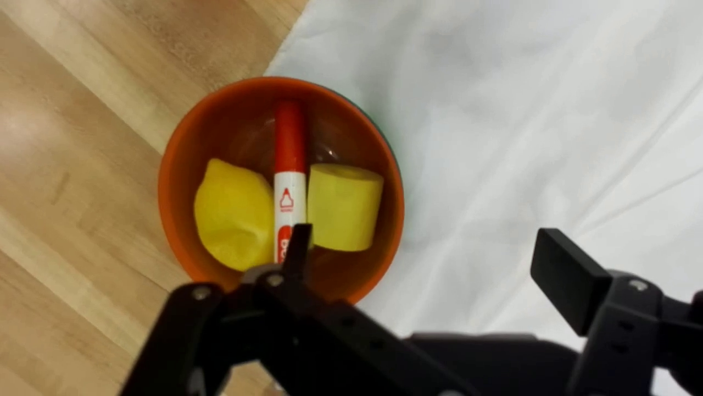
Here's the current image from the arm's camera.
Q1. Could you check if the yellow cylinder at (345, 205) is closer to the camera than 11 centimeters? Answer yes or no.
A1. no

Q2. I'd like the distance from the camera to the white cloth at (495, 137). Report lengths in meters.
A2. Estimated at 0.24 meters.

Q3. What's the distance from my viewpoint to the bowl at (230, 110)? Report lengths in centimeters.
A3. 20 centimeters or so.

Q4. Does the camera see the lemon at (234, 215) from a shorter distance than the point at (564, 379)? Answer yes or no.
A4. no

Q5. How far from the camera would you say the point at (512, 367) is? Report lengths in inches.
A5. I'd estimate 3 inches.

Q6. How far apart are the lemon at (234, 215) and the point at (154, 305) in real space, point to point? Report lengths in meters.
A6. It comes to 0.13 meters.

